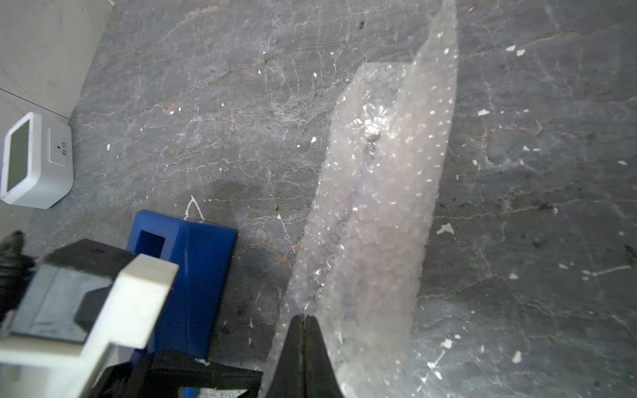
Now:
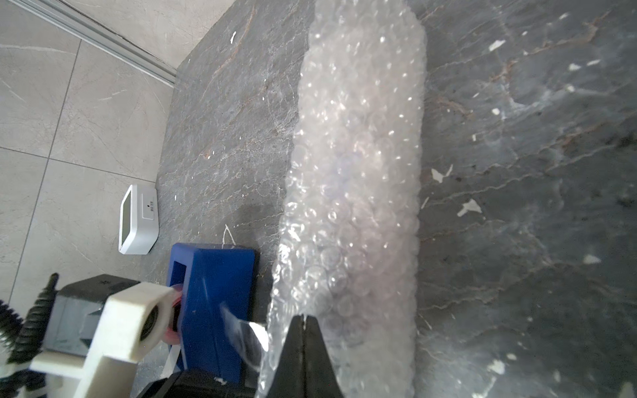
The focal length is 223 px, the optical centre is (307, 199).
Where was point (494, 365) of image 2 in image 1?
[445, 342]
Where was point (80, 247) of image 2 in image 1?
out of view
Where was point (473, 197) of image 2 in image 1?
[450, 221]
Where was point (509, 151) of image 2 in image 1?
[479, 193]
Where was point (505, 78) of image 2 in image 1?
[485, 140]
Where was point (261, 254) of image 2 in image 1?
[240, 235]
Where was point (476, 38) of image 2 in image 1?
[471, 101]
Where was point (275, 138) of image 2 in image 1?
[270, 120]
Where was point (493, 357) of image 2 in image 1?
[446, 336]
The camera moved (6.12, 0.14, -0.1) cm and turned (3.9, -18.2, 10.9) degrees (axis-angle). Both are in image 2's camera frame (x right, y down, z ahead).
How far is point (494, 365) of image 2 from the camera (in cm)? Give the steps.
Same point in image 1: (445, 342)
Lens distortion: small, but non-square pixels can throw off triangulation
Estimated depth ≈ 10.7 cm
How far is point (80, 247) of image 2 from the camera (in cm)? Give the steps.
Same point in image 1: out of view, so can't triangulate
Estimated depth ≈ 50.6 cm
